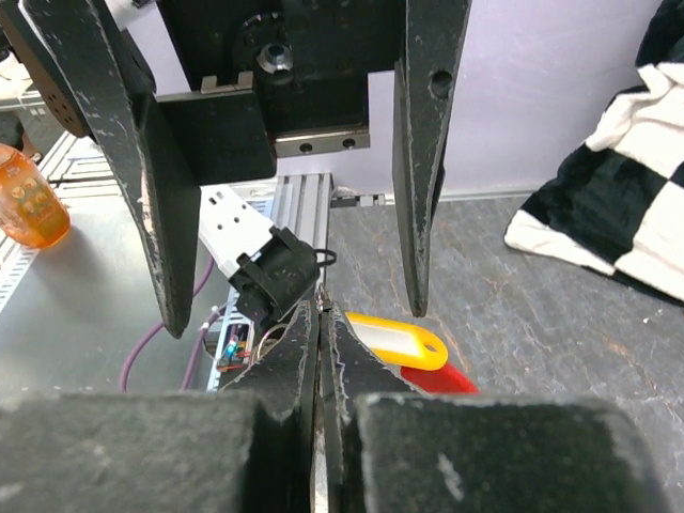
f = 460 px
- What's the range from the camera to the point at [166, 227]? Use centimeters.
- Estimated at 16.4 centimeters.
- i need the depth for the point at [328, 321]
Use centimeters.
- Depth: 12.1 centimeters.
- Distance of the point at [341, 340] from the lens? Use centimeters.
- Its depth is about 10.6 centimeters.
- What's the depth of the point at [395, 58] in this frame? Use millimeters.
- 169 millimeters from the camera.
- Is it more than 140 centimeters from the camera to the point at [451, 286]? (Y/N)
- N
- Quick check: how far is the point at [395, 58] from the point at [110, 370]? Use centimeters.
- Approximately 53.6 centimeters.
